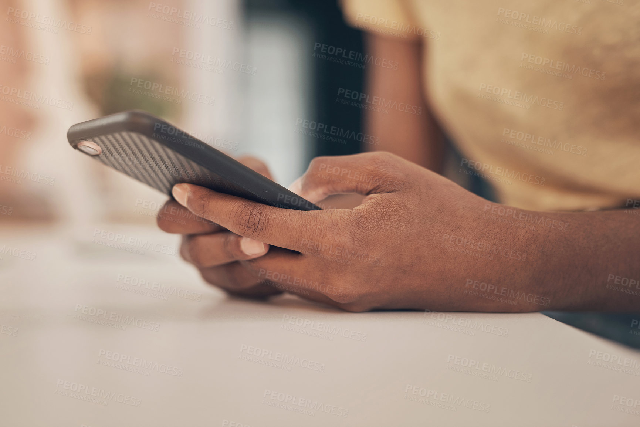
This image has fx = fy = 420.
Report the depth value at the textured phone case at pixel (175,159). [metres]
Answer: Its depth is about 0.181m.
